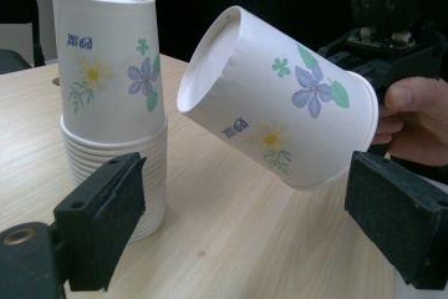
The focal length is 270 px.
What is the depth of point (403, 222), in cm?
6.9
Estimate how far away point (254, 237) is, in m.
0.250
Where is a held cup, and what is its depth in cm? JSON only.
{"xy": [279, 99], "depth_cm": 13.0}
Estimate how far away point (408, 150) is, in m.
0.234
